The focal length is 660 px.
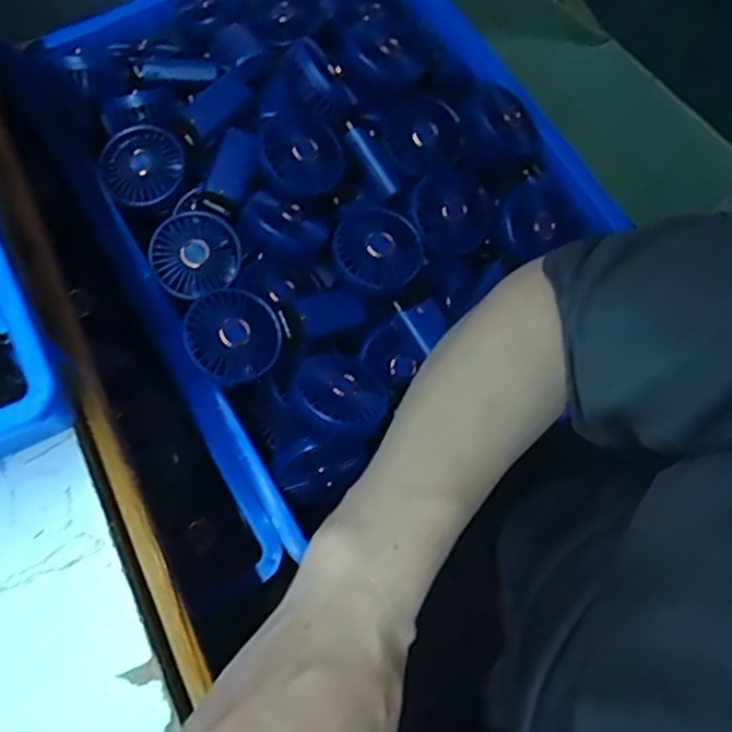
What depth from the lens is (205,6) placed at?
0.774m

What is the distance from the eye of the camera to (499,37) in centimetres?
95.3

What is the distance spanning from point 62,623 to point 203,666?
86 millimetres

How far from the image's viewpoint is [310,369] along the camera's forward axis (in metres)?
0.610

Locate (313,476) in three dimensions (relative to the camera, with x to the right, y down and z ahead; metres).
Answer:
(-0.050, 0.104, 0.621)

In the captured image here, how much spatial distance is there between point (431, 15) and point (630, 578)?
2.377ft

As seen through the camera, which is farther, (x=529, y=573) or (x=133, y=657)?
(x=529, y=573)

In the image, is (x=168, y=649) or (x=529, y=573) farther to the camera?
(x=529, y=573)

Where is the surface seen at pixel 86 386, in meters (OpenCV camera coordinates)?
(-0.190, 0.014, 0.449)

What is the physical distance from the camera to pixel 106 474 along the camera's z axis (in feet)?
1.414

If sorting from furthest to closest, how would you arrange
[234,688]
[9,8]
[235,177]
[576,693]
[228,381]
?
1. [9,8]
2. [235,177]
3. [228,381]
4. [576,693]
5. [234,688]

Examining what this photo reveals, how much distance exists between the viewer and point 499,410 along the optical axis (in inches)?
12.57

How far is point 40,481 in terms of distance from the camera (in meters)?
0.411

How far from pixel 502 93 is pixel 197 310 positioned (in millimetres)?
411

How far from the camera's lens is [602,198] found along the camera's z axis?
71.2 cm

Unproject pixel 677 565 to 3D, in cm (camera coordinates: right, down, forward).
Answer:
(13.7, 8.7, 28.9)

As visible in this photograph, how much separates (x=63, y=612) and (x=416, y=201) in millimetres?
475

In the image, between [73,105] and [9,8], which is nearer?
[73,105]

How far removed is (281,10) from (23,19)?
2.083 ft

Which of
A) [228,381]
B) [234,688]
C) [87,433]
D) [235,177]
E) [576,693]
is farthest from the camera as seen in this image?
[235,177]

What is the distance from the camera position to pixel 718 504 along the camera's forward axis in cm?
26.5

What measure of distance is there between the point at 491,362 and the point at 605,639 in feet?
0.507

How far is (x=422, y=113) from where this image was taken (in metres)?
0.711
